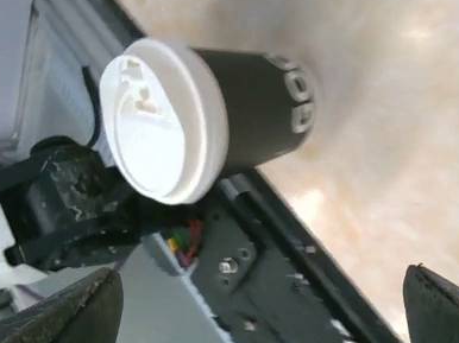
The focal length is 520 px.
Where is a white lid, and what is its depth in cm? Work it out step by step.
Pixel: (162, 99)
Opposite edges: (150, 38), (180, 203)
Size in the image = sqrt((180 - 150)**2 + (203 - 38)**2) = 168 px
Physical size ~ 8.5 cm
Distance = focal length * physical size / size in the image = 520 * 8.5 / 168 = 26.3 cm
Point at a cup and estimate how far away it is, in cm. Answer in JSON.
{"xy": [207, 110], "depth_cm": 25.2}
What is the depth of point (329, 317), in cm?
37.1
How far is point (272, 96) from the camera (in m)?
0.291
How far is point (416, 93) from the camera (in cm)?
28.5
